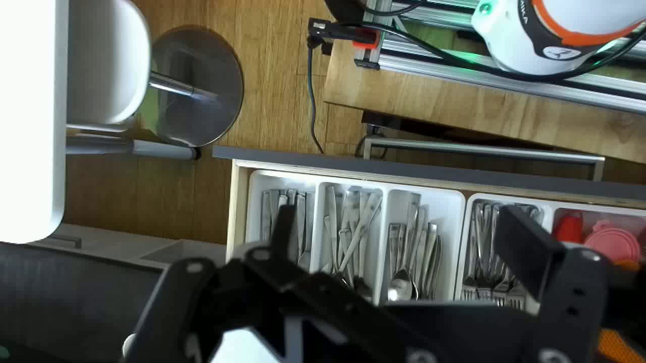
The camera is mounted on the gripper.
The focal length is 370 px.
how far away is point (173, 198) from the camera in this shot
About 65.1 in
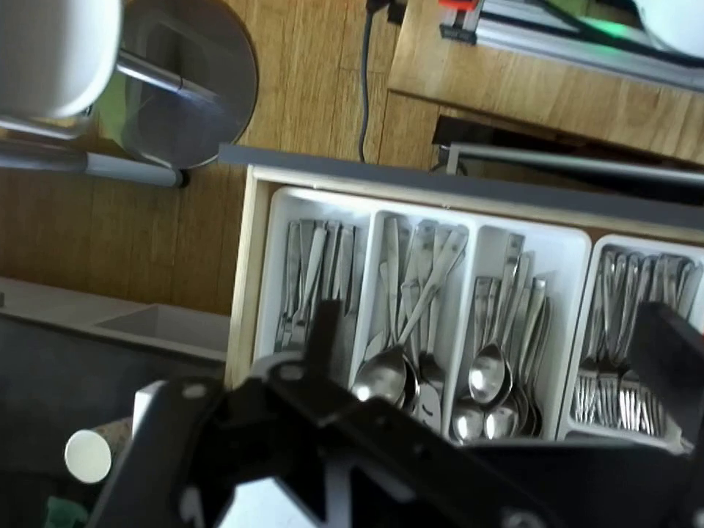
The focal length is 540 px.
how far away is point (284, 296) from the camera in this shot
About 26.7 in
